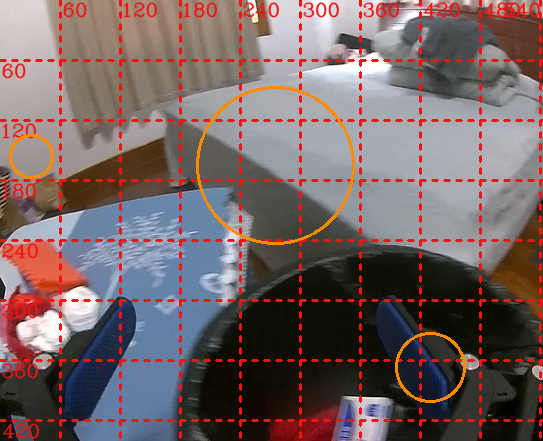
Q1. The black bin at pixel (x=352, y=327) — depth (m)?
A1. 0.318 metres.

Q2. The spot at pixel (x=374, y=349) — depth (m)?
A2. 0.318 metres.

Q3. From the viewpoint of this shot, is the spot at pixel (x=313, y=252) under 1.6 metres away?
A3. Yes.

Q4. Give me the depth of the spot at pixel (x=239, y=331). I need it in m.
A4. 0.270 metres.

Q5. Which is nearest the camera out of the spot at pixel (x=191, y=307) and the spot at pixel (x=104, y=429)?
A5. The spot at pixel (x=104, y=429).

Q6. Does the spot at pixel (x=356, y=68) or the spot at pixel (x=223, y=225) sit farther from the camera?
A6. The spot at pixel (x=356, y=68).

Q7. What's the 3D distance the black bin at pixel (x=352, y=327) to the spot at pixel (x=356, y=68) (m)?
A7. 2.054 metres.

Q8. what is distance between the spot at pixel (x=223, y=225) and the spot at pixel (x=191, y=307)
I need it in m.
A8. 0.160 metres.

